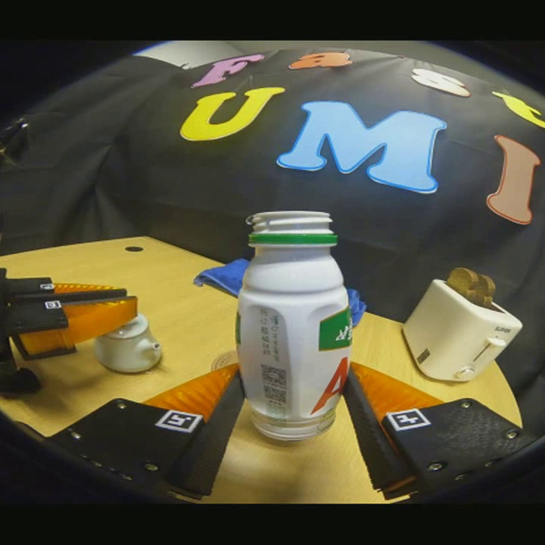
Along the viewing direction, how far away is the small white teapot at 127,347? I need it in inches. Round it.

7

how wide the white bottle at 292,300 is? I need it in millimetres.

52

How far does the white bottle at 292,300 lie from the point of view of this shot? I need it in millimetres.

98

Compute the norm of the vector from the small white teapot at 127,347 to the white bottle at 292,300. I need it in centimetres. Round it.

18

